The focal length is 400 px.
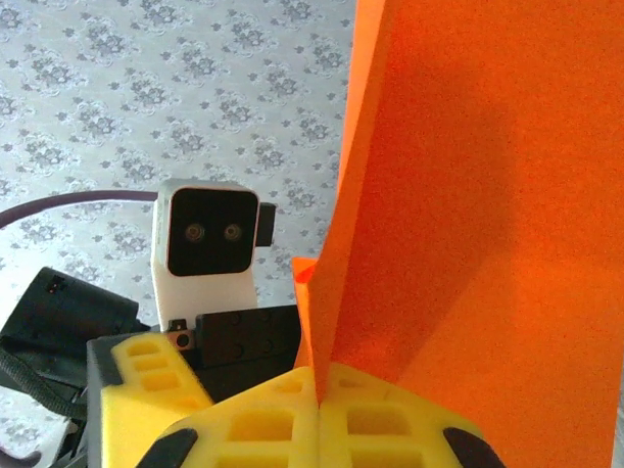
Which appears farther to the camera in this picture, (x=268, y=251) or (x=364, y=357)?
(x=268, y=251)

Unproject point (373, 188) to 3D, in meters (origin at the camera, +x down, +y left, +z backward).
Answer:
(-0.015, -0.021, -0.134)

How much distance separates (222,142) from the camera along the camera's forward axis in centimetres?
62.0

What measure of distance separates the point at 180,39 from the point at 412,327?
1.940 ft

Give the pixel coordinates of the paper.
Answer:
[487, 192]

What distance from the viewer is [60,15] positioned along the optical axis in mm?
543

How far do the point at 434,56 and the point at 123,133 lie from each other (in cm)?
56.1

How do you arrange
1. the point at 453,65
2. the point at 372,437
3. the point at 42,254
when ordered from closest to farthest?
the point at 372,437, the point at 453,65, the point at 42,254

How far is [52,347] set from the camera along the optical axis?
0.684 feet

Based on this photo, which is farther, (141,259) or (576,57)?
(141,259)

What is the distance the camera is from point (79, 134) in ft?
1.876

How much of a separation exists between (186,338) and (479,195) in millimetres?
140

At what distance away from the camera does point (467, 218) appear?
136mm

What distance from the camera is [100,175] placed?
58.8 cm

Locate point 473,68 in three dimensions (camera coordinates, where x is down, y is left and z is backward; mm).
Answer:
(-56, -55, -134)

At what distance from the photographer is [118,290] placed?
61.7 cm

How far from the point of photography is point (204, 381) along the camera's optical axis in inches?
7.03

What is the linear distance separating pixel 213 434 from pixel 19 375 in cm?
20.4
